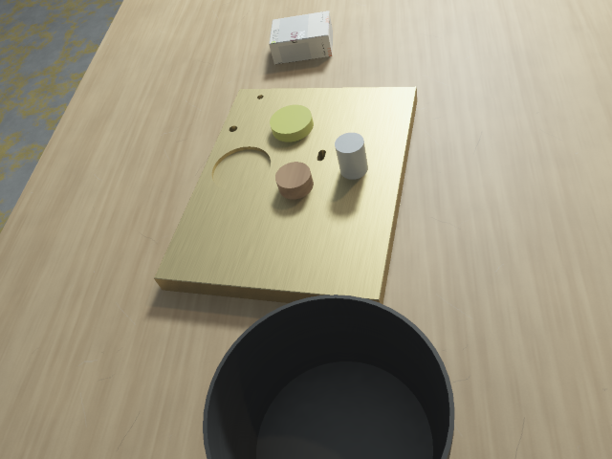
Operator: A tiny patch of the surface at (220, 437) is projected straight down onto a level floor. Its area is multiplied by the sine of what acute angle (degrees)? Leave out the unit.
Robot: 4
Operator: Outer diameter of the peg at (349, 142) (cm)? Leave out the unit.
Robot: 2
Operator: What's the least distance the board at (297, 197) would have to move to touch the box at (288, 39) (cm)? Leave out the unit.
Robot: 6
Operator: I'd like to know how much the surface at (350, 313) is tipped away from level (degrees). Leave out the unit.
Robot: 87
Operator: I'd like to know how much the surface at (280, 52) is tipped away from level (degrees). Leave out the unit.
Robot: 90
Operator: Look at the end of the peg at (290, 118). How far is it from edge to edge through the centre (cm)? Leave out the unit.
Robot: 4
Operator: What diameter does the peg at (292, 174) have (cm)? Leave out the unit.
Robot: 3
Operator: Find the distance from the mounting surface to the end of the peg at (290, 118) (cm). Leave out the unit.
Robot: 1
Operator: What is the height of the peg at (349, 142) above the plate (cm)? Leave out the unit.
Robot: 3
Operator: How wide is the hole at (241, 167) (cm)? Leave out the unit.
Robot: 5
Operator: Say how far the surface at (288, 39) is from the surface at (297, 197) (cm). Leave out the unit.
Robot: 20
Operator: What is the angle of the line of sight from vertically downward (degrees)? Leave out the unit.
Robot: 40
